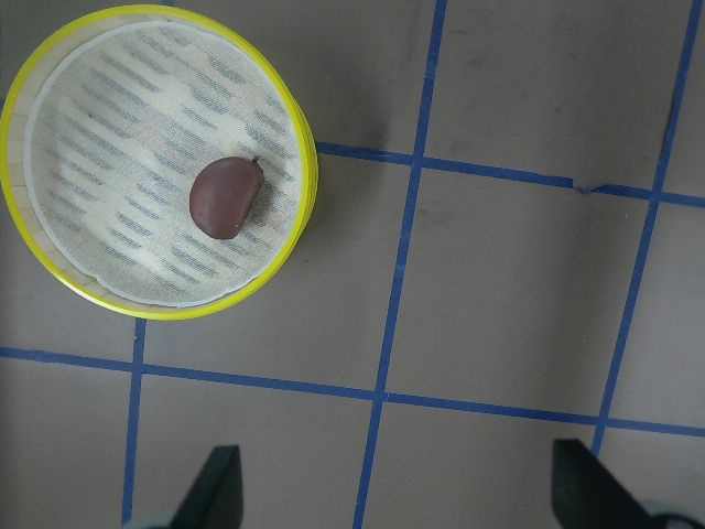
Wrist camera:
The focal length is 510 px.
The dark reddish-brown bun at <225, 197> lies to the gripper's left.
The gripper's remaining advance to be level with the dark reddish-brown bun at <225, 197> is 23 centimeters.
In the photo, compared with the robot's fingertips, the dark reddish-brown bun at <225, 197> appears higher.
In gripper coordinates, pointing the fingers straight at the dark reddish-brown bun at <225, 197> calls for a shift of 11 centimeters left and 8 centimeters up.
